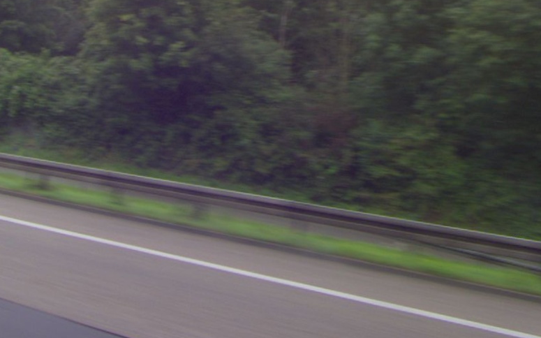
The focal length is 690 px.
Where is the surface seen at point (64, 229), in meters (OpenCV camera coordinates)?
(-3.22, 0.92, 10.45)

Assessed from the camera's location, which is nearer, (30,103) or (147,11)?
(147,11)

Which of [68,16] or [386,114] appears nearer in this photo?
[386,114]

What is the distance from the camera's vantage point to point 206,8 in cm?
3166

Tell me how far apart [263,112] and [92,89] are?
1039 cm

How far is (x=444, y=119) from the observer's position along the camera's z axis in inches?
1219

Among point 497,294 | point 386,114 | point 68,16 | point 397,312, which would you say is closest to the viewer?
point 397,312

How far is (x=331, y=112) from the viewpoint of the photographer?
30.4m

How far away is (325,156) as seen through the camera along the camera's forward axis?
30225mm

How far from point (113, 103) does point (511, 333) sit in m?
27.0

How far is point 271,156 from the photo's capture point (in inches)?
1211

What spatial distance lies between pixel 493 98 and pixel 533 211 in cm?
445

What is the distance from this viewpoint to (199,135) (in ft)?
104

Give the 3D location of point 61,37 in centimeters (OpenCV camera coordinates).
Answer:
(-1590, -967, 5062)

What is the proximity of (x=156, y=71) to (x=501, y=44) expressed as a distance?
15.1 meters

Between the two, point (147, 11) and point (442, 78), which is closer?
point (147, 11)

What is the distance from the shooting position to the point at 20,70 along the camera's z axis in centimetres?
3416

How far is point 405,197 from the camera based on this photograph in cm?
3007

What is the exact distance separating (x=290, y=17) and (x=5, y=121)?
19.0m

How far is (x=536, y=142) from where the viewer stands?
28.9 metres

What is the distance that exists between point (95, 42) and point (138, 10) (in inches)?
109

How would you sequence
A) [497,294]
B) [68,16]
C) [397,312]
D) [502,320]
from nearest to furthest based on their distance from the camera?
[397,312]
[502,320]
[497,294]
[68,16]

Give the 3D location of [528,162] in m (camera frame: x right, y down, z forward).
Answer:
(9.82, -0.29, 29.23)
